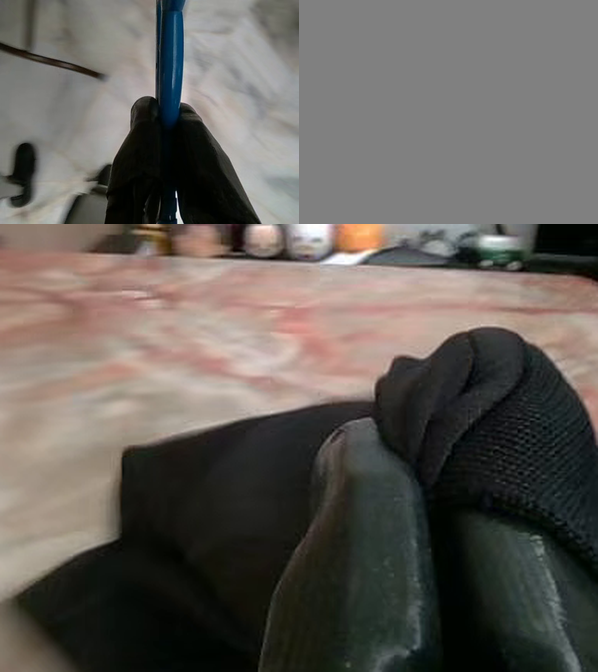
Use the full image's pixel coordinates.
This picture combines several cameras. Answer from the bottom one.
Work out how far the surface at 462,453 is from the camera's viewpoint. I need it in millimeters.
72 mm
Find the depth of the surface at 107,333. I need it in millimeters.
488 mm
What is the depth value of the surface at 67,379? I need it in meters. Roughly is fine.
0.42 m
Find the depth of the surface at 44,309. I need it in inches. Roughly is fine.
21 in
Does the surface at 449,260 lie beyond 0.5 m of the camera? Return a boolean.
True
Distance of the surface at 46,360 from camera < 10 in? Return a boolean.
False
